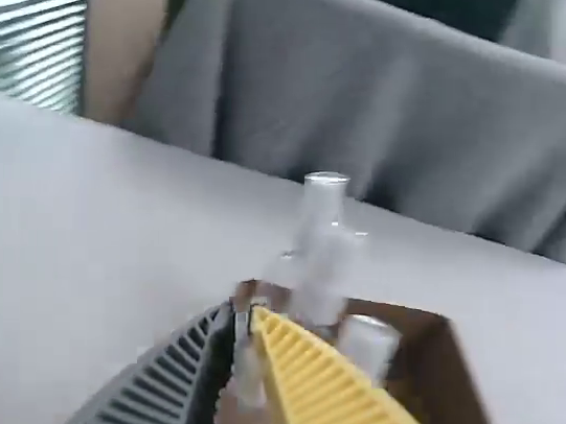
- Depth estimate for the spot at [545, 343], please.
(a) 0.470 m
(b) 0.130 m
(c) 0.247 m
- (a) 0.470 m
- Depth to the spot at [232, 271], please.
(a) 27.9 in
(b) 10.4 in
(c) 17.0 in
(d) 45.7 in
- (c) 17.0 in
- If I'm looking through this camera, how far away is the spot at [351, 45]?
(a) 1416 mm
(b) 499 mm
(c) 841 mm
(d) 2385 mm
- (b) 499 mm
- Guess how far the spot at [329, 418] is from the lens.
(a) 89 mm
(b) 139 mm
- (a) 89 mm
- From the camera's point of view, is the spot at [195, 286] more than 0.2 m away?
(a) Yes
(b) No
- (a) Yes
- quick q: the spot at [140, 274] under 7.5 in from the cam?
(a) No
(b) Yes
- (a) No
